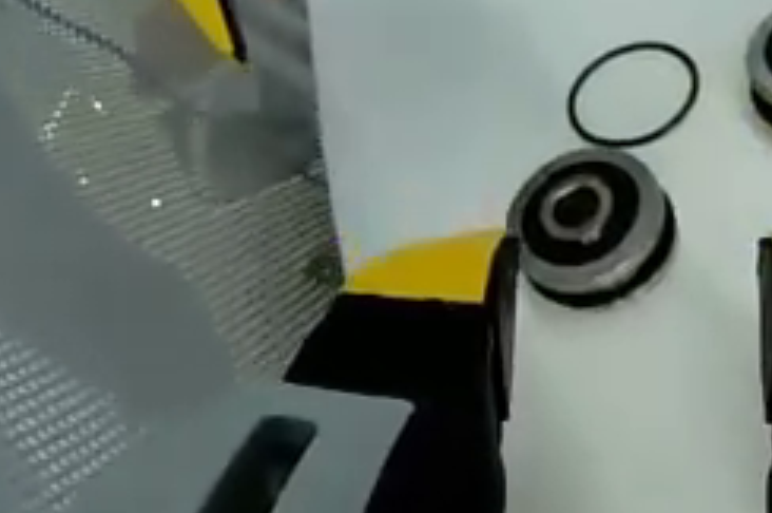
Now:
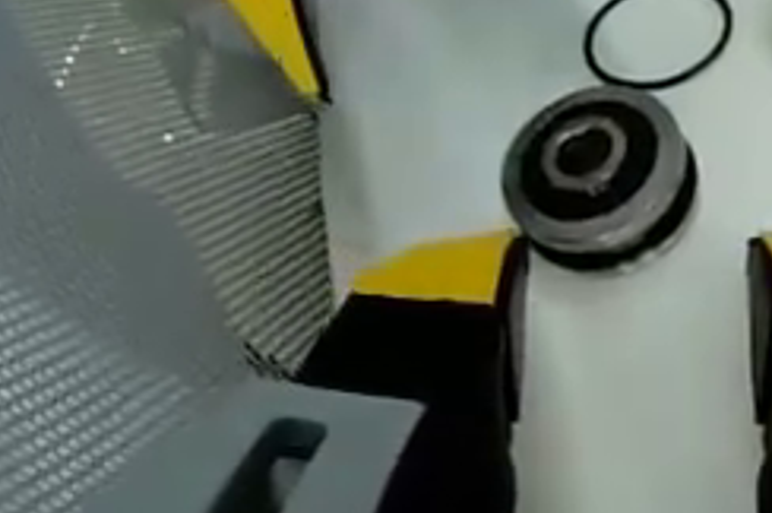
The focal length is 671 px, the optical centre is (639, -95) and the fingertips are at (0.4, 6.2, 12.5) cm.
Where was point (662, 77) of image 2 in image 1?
[638, 135]
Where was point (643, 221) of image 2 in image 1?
[630, 262]
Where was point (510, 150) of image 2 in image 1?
[512, 206]
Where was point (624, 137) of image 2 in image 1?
[610, 193]
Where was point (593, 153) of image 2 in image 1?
[584, 208]
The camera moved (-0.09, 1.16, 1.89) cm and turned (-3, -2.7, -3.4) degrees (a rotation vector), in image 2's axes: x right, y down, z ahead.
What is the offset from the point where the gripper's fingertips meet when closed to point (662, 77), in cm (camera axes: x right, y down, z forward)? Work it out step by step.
In image 1: (638, 135)
Lens distortion: too large to triangulate
Estimated depth ~ 17.2 cm
Right of the camera = (x - centre x) * depth / focal length = (662 - 639) * 17.2 / 671 = 0.6 cm
Down from the camera = (y - centre y) * depth / focal length = (77 - (-95)) * 17.2 / 671 = 4.4 cm
Offset = (right, down, depth) - fingertips = (0.6, 4.4, 17.2) - (0.4, 6.2, 12.5) = (0.2, -1.8, 4.7) cm
If I closed now, would that point be between the fingertips? no
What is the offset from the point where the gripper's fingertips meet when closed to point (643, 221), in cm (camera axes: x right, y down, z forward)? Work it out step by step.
In image 1: (630, 262)
Lens distortion: too large to triangulate
Estimated depth ~ 12.2 cm
Right of the camera ~ 0.1 cm
Down from the camera ~ 6.2 cm
Offset = (right, down, depth) - fingertips = (0.1, 6.2, 12.2) - (0.4, 6.2, 12.5) = (-0.3, 0.0, -0.3) cm
If I closed now, would that point be between the fingertips? yes
